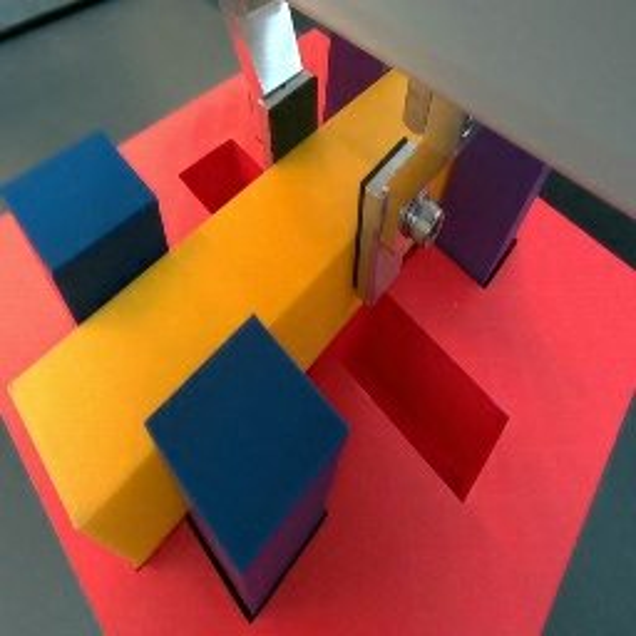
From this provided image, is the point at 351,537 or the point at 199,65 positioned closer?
the point at 351,537

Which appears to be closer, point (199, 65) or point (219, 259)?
point (219, 259)

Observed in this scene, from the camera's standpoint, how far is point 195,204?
0.181 m

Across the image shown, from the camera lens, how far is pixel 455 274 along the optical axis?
0.174m

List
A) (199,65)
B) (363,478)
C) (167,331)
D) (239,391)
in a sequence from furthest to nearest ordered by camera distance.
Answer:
(199,65) → (363,478) → (167,331) → (239,391)

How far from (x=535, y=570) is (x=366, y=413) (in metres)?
0.064

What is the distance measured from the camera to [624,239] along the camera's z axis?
0.774 ft

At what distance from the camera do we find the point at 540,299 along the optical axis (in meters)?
0.171

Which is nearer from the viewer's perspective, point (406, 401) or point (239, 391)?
point (239, 391)

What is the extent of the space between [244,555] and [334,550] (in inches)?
2.39

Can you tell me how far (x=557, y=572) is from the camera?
0.400 ft

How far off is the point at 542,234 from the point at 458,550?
128 mm

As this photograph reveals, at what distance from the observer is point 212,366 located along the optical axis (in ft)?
0.270

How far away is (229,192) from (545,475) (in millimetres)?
184

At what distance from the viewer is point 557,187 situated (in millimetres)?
251

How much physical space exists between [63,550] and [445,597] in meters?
0.154

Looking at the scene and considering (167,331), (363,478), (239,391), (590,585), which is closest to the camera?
(239,391)

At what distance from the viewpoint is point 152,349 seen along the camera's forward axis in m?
0.100

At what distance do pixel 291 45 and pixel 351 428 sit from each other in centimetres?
10.1

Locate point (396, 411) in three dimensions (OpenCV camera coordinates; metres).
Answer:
(0.043, 0.035, 0.195)

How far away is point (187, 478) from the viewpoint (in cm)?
7.2

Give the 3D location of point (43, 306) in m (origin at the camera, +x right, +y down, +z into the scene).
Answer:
(-0.105, -0.003, 0.151)

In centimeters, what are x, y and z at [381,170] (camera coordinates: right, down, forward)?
(2.0, -3.2, 11.2)
